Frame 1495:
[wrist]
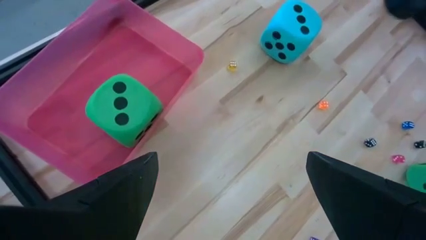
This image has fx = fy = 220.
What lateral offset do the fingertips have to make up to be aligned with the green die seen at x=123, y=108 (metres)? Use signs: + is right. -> -0.130
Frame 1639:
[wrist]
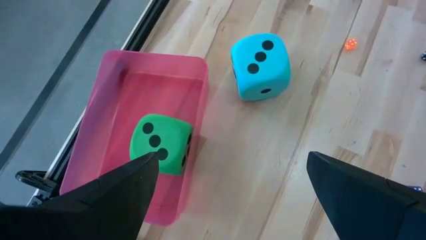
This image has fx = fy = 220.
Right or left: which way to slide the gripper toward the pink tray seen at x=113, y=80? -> left
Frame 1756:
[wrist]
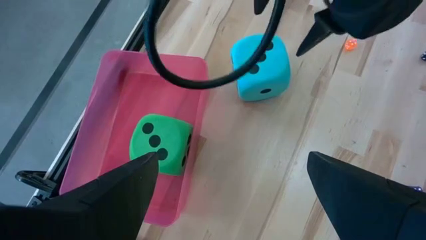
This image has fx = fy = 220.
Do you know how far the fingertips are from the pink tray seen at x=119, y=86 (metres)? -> 0.374
